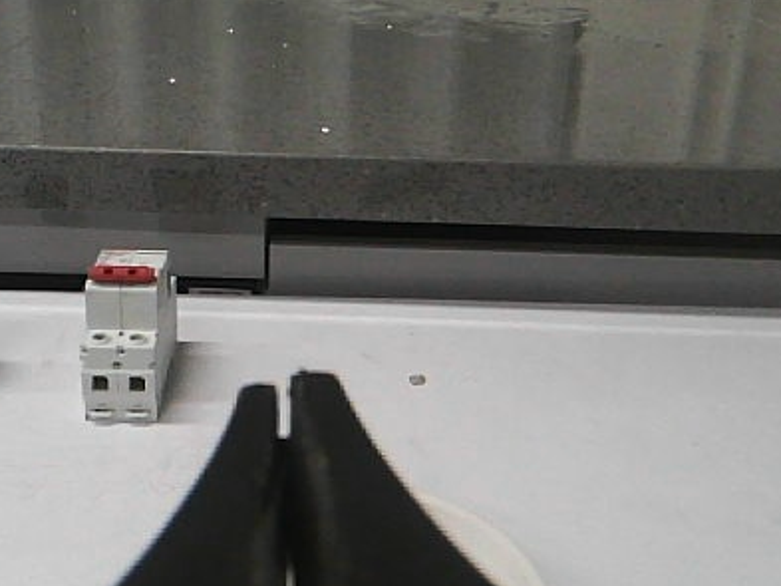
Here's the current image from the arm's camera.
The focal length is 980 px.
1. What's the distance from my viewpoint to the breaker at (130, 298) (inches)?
Around 18.4 in
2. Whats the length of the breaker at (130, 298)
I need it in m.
Around 0.082 m
